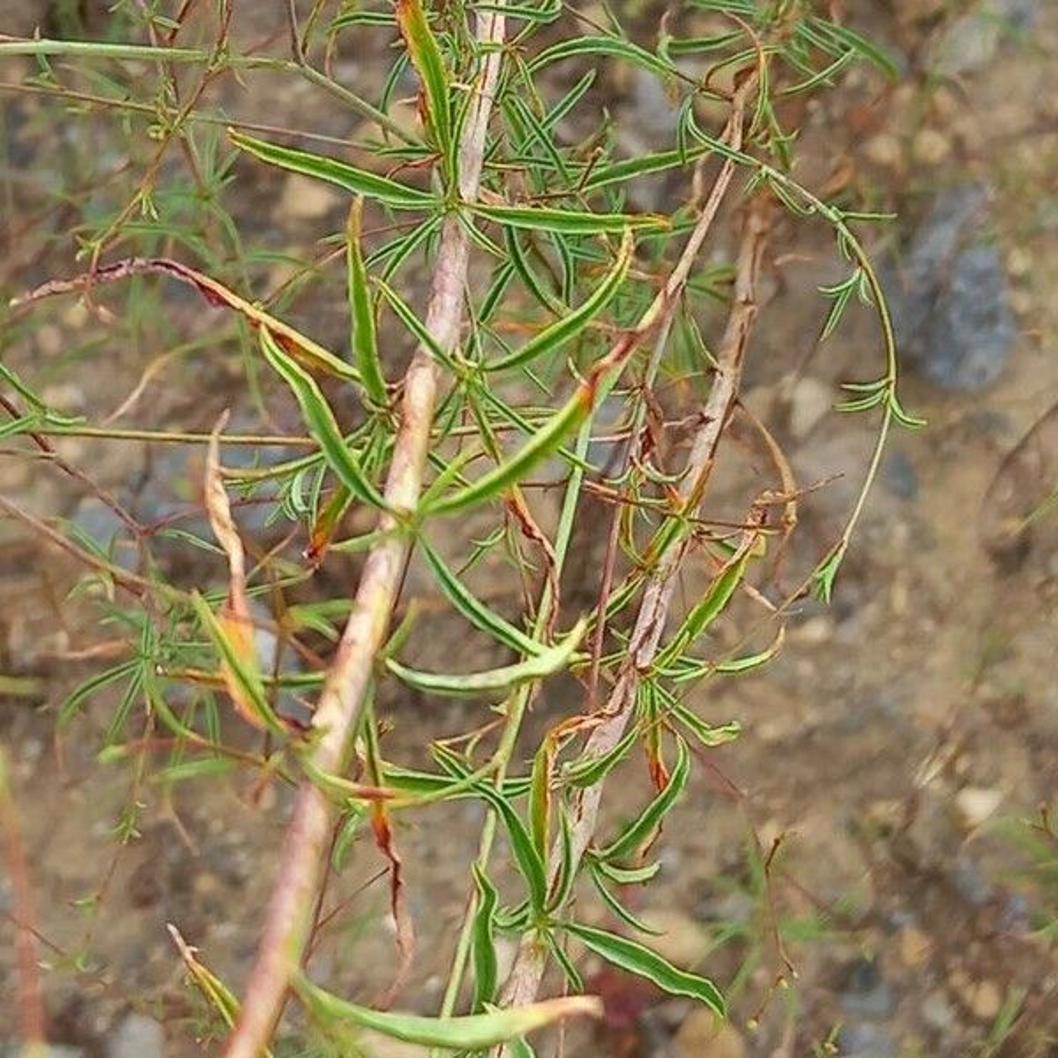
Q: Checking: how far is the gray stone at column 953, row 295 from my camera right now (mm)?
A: It's roughly 366 millimeters from the lens.
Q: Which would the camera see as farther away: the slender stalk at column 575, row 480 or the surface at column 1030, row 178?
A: The more distant is the surface at column 1030, row 178.
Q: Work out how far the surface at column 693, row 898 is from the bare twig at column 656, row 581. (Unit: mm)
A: It's about 102 millimeters.
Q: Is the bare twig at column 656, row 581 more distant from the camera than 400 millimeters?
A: no
